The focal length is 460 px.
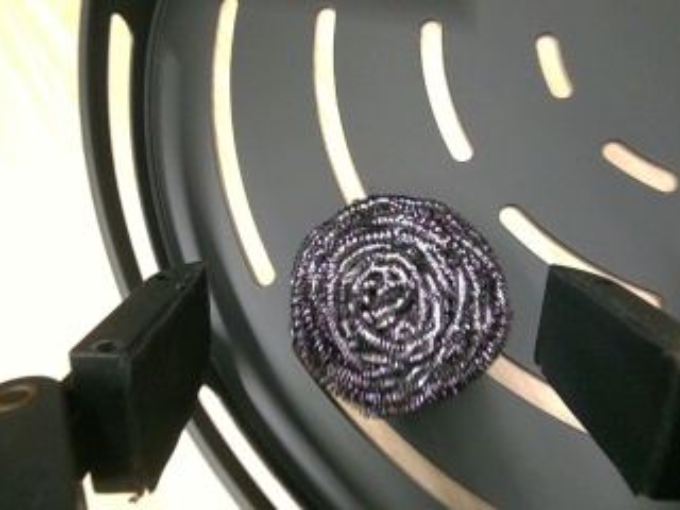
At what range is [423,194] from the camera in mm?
158

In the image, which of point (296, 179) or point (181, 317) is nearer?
point (181, 317)

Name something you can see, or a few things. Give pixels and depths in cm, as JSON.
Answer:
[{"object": "tray floor", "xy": [623, 83], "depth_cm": 15.7}, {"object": "steel wool scourer", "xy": [398, 300], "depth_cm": 11.4}]

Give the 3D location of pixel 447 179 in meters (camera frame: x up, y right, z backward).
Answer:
(0.026, 0.036, -0.158)

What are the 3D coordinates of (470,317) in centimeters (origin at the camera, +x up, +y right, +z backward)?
(-1.5, 3.2, -11.3)

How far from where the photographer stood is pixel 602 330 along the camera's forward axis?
8.0 centimetres

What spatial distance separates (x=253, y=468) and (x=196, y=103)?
0.436 feet

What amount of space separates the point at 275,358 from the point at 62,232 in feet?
0.32

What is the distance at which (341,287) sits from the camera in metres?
0.12

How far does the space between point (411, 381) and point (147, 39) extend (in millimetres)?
165

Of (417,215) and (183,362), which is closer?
(183,362)

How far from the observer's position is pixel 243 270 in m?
0.16

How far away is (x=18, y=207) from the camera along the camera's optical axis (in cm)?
17.8

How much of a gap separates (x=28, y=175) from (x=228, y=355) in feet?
0.37

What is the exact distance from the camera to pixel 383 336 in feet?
0.37

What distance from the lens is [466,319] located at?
11.3cm

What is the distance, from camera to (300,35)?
6.89 inches

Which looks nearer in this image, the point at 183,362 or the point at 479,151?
the point at 183,362
